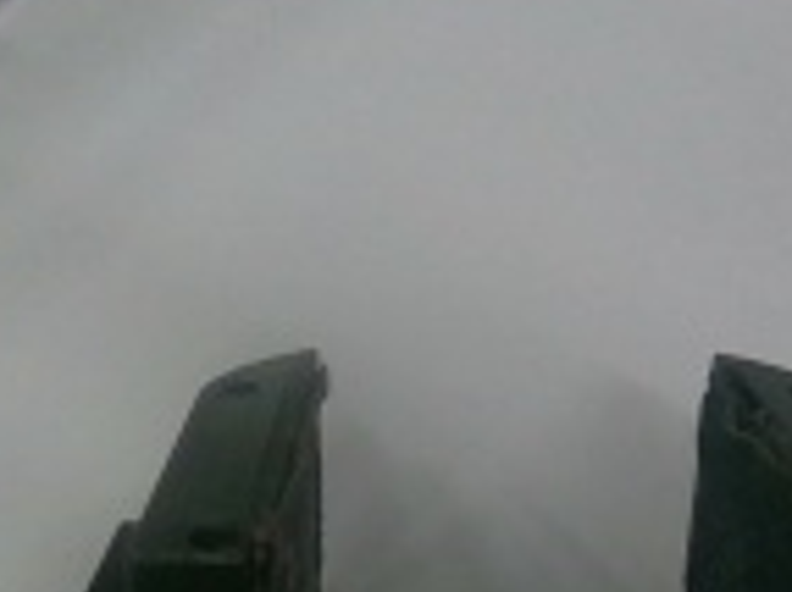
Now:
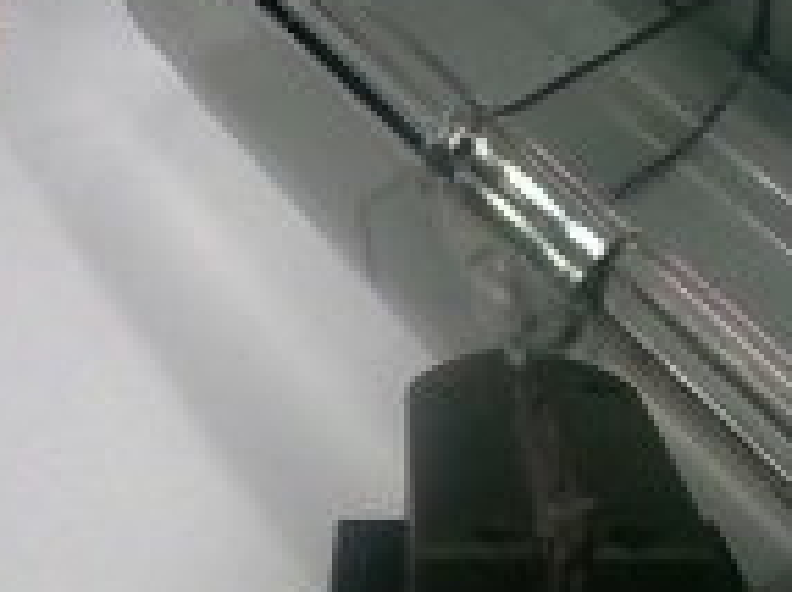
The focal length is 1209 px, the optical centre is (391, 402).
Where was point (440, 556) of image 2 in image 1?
on the gripper
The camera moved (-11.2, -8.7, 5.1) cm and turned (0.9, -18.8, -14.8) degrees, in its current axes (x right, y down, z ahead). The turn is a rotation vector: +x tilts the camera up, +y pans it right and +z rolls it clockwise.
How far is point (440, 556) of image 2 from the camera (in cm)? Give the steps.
Match in image 1: it moves with the camera, so can't triangulate
Depth ≈ 7.7 cm
